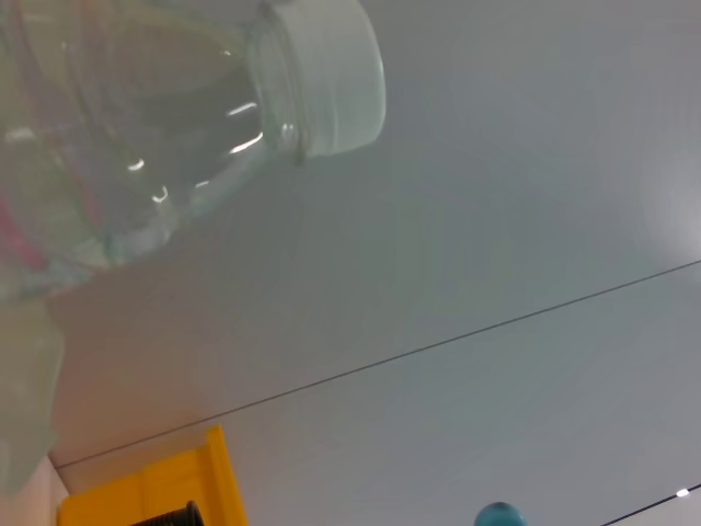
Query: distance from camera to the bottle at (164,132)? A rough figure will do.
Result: 0.13 metres
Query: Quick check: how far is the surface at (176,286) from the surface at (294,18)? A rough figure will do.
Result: 0.34 metres
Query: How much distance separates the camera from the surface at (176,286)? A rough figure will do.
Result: 0.45 metres
